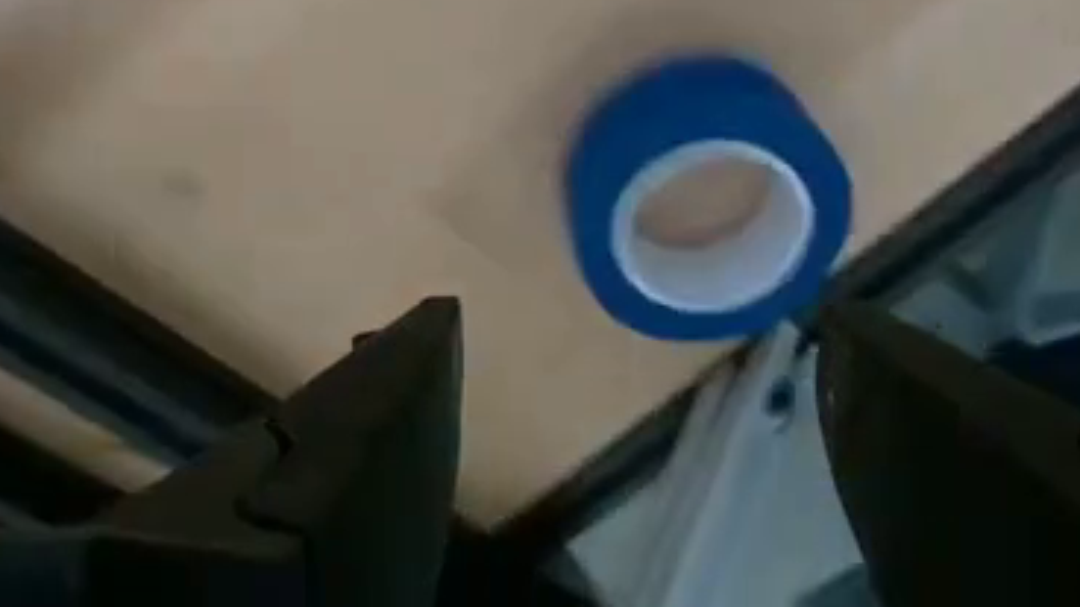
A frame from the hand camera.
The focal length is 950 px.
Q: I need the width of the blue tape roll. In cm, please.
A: 6
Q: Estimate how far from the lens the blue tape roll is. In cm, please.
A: 20
